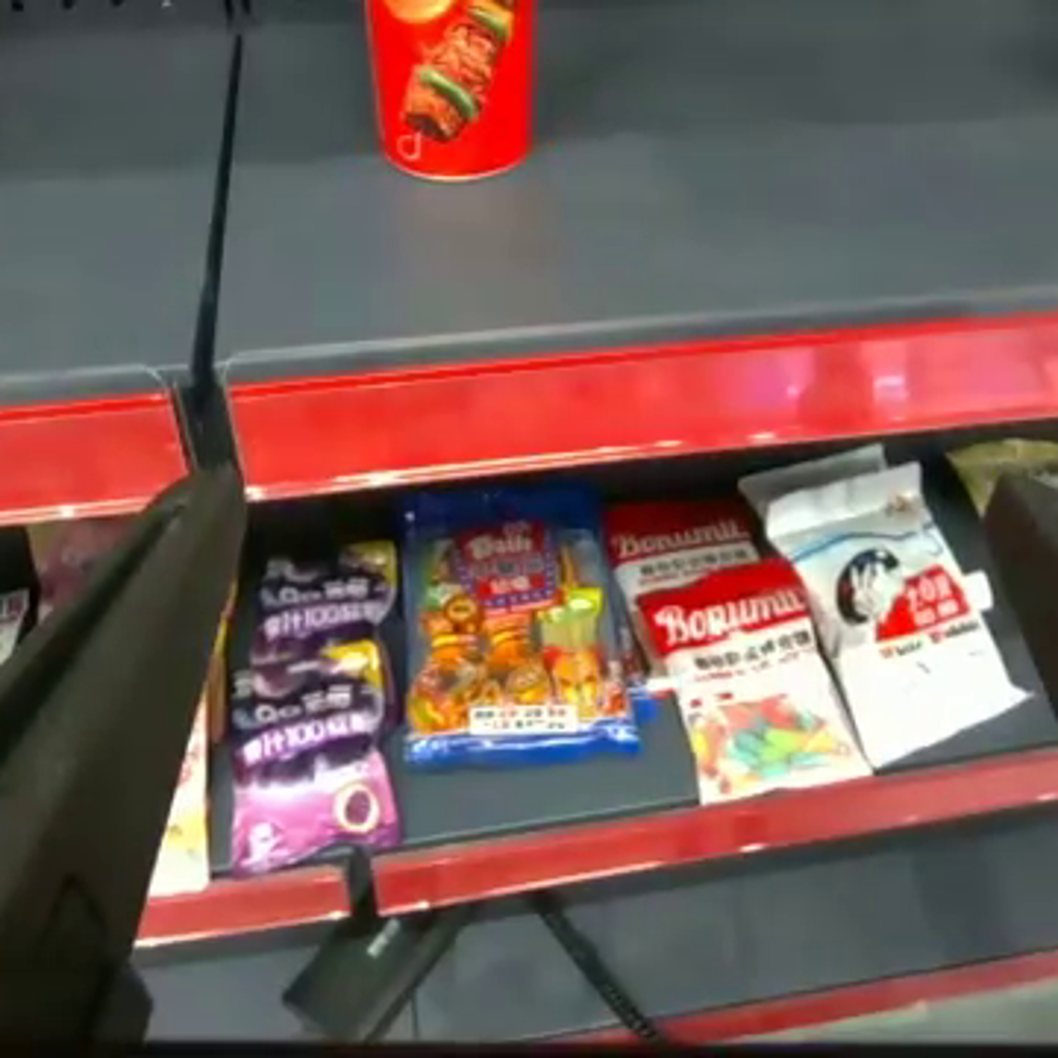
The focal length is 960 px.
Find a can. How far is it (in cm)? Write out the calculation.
Location: (448, 45)
Opposite edges: (374, 89), (530, 89)
Apparent size = 530 - 374 = 156 px
Physical size ≈ 6.5 cm
Depth = focal length · physical size / apparent size = 960 · 6.5 / 156 = 40.0 cm
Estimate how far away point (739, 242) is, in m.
0.37
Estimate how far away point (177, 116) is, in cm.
44.8
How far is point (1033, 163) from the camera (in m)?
0.41
